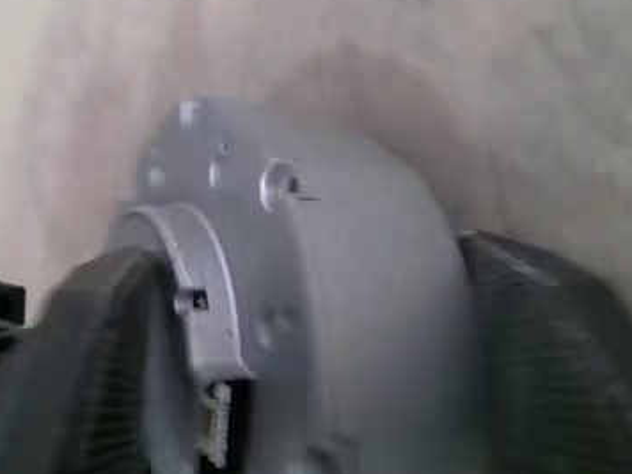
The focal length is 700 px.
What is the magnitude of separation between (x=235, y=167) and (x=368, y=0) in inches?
2.01

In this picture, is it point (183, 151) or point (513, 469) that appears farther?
point (183, 151)

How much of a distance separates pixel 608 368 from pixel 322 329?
3.0 centimetres

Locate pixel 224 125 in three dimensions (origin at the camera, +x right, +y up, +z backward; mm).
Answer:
(-14, 17, -107)

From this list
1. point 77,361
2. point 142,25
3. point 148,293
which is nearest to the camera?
point 77,361

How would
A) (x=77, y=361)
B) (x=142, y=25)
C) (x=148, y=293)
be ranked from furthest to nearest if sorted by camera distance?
(x=142, y=25) → (x=148, y=293) → (x=77, y=361)

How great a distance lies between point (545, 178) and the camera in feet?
0.324

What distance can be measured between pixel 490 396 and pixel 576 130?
3.6cm

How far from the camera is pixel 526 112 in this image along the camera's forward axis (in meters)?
0.102

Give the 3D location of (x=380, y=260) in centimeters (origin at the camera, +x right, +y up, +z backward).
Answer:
(0.8, -0.3, -9.3)

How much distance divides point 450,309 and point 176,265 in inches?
1.48

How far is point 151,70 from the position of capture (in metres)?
0.229

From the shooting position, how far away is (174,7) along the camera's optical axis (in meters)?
0.214

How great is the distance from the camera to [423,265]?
96 millimetres

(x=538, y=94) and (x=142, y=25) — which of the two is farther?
(x=142, y=25)

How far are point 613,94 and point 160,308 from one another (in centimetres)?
6.6

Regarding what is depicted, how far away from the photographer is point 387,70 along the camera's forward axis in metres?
0.128

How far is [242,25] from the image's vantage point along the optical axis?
0.177 metres

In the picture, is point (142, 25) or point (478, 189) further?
point (142, 25)

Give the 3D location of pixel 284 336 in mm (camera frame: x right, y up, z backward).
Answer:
(-4, -12, -88)

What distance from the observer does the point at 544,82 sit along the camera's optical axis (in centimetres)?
10.0

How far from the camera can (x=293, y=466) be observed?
0.085m
